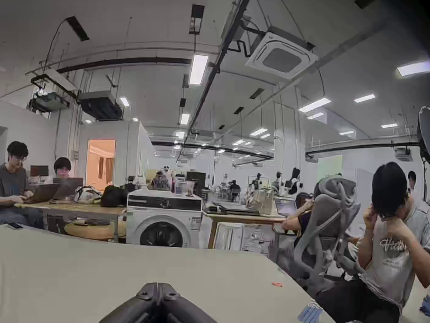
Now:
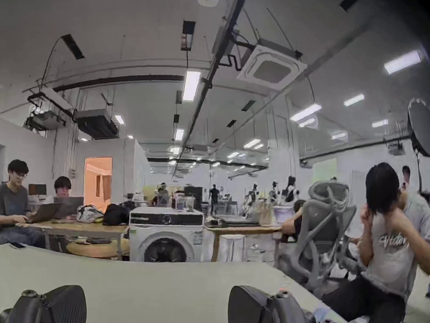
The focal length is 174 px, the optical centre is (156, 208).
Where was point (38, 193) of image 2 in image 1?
[40, 174]
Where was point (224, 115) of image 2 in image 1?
[231, 101]
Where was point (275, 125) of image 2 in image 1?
[283, 115]
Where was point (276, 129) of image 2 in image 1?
[284, 120]
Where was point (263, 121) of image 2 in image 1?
[271, 110]
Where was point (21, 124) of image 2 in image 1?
[23, 106]
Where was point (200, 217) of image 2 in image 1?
[198, 203]
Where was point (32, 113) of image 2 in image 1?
[35, 95]
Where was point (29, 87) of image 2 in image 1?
[32, 69]
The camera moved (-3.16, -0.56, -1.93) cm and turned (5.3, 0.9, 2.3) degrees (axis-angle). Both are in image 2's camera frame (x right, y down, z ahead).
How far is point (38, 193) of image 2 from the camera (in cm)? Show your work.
In image 1: (40, 174)
Lens distortion: too large to triangulate
Depth by eye ≈ 464.5 cm
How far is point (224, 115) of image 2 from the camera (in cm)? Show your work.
In image 1: (231, 101)
Lens distortion: too large to triangulate
Depth by eye ≈ 717.9 cm
